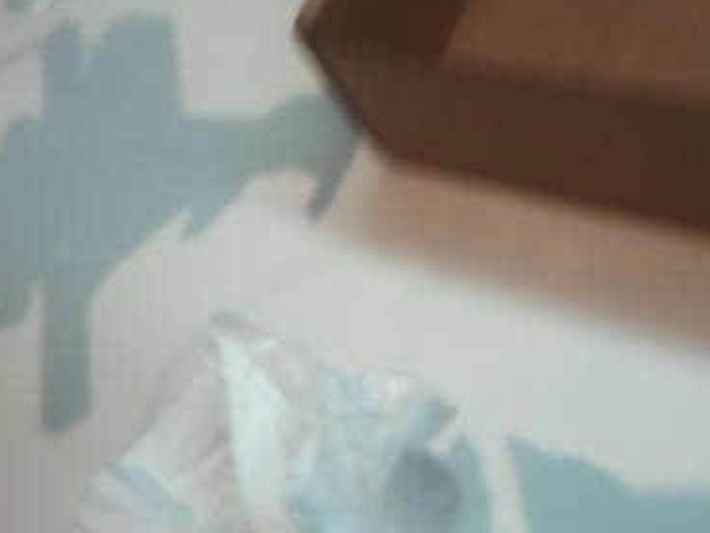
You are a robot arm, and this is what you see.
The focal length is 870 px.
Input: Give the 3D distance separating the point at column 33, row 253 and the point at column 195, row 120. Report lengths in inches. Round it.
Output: Somewhere around 3 inches.
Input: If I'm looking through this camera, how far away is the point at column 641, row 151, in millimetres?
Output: Looks like 207 millimetres.
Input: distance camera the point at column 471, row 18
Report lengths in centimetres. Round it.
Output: Depth: 28 centimetres.
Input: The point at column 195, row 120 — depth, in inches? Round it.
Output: About 13 inches from the camera.
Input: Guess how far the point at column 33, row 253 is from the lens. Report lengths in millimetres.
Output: 337 millimetres, roughly.
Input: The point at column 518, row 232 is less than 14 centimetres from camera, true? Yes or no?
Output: No
